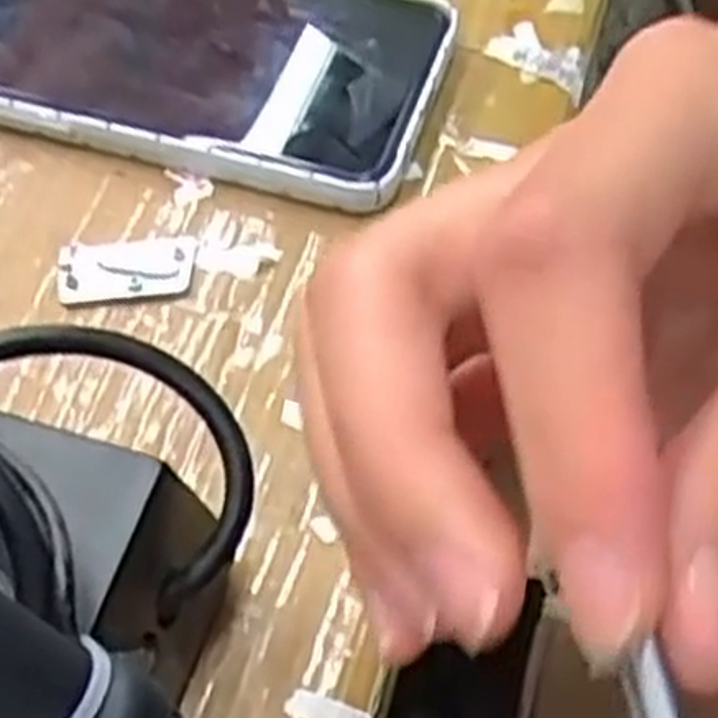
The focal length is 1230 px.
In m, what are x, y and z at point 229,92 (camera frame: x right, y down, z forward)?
(-0.036, -0.073, 0.338)

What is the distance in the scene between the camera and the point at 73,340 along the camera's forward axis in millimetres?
236

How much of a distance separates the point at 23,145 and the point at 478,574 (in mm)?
251

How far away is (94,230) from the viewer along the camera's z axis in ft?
1.06

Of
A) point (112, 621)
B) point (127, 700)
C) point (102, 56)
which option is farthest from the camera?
point (102, 56)

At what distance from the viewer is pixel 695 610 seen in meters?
0.12

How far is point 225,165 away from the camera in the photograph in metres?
0.33

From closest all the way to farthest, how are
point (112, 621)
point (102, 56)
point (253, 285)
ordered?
point (112, 621) → point (253, 285) → point (102, 56)

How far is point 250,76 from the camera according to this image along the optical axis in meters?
0.34

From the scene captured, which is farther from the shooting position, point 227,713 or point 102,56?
point 102,56

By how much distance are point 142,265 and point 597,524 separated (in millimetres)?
210

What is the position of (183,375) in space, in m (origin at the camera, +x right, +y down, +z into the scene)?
(-0.035, 0.003, 0.243)

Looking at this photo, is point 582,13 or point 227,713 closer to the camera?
point 227,713

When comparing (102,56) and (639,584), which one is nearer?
(639,584)

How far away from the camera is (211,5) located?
35.7 centimetres

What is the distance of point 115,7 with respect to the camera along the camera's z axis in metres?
0.36

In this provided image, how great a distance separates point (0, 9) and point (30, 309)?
10.4cm

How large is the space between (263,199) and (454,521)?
21.4cm

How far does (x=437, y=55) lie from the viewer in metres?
0.35

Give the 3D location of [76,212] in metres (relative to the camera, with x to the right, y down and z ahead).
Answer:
(-0.076, -0.039, 0.328)

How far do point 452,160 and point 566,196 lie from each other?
0.22 meters

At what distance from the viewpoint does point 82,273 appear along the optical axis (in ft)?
1.02

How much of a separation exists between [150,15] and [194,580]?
188 mm
